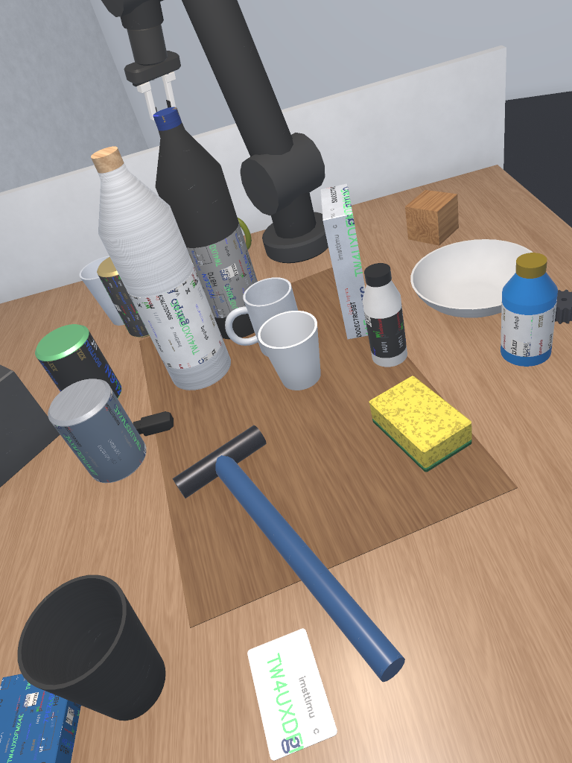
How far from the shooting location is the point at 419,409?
58.7 cm

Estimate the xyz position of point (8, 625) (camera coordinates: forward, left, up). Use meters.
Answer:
(0.553, 0.278, -0.245)

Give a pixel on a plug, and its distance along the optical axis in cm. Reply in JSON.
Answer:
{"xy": [154, 423], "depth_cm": 69.8}

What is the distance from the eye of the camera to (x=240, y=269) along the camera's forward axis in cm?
76.0

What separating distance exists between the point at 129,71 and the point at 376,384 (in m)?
0.754

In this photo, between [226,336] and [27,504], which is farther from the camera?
[226,336]

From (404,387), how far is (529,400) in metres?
0.138

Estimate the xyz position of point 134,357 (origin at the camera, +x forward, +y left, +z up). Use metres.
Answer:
(0.851, 0.234, 0.037)

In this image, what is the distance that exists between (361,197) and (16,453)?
0.743 meters

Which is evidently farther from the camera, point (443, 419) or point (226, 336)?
point (226, 336)

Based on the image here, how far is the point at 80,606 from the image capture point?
45.4 centimetres

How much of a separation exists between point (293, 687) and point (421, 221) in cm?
69.1

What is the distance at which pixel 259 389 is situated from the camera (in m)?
0.725

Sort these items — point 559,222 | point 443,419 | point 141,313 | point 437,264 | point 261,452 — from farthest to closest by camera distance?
1. point 559,222
2. point 437,264
3. point 141,313
4. point 261,452
5. point 443,419

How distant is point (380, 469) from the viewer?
1.917ft

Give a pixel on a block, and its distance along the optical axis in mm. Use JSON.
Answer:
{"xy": [432, 217], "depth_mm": 854}

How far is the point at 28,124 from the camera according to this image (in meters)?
3.280

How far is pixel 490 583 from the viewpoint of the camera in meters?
0.471

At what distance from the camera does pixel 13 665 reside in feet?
1.705
